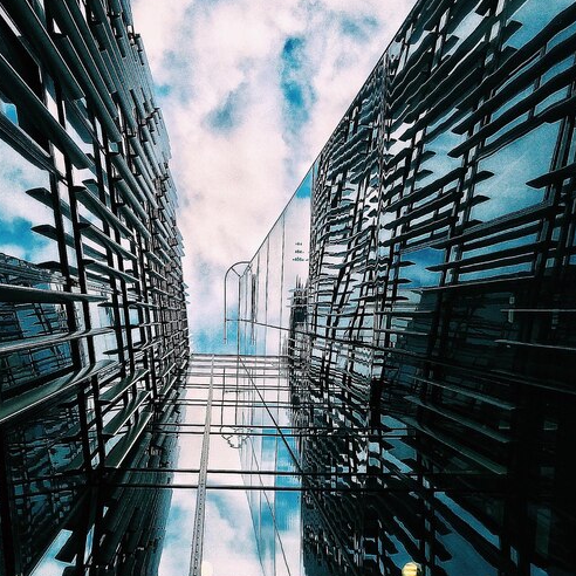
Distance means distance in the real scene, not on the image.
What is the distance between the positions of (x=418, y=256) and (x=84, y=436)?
4.08 metres

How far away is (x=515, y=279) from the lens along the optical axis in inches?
132

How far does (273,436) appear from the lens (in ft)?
20.4

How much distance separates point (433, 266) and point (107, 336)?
3.98 meters

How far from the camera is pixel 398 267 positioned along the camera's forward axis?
6104 mm

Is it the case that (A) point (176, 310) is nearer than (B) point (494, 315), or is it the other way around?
(B) point (494, 315)

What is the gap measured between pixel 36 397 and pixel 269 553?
2056 mm

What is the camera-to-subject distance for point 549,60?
2.91m

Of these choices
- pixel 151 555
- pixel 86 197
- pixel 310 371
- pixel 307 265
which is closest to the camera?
pixel 151 555

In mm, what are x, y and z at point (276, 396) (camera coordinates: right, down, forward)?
(-218, 2218, 9358)

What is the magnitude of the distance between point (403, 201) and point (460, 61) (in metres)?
1.75

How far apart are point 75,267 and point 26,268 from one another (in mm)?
1261

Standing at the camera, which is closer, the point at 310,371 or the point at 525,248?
the point at 525,248

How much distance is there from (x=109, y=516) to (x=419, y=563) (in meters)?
2.37

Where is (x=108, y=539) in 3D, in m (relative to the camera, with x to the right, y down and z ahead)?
(-1.29, 1.80, 3.37)

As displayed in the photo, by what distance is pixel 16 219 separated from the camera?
3.19 metres

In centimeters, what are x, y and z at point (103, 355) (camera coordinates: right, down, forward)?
(-208, 75, 518)

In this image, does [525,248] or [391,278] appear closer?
[525,248]

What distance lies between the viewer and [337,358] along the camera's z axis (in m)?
9.19

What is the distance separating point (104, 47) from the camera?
4.60 metres

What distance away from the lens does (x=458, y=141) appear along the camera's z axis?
4.76m

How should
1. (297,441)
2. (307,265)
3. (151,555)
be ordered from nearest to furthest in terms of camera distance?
(151,555) < (297,441) < (307,265)

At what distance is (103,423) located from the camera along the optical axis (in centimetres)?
487
